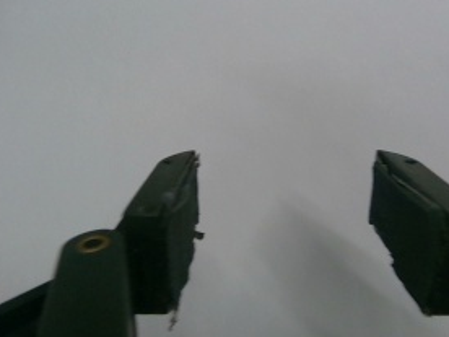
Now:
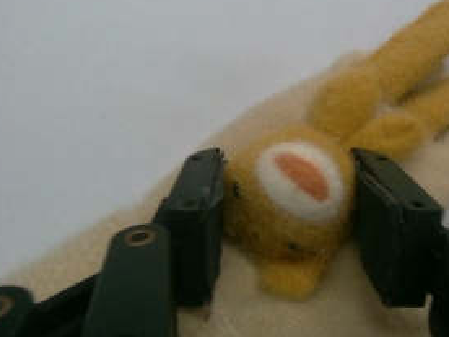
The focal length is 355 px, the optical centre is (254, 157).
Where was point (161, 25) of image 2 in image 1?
out of view
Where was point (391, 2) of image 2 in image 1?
out of view
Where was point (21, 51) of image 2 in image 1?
[425, 26]
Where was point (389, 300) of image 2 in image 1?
on the gripper
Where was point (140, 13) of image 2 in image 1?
out of view
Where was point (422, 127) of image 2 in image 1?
out of view
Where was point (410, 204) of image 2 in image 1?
on the gripper
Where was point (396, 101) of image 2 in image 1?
out of view
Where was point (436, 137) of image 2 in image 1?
out of view
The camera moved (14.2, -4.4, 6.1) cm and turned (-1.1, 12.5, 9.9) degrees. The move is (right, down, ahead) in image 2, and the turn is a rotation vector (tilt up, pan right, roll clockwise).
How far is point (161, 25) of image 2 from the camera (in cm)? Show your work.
In image 1: out of view, so can't triangulate
Depth by eye ≈ 17.0 cm
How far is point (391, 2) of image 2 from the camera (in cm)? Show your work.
In image 1: out of view, so can't triangulate
Depth by eye ≈ 18.8 cm
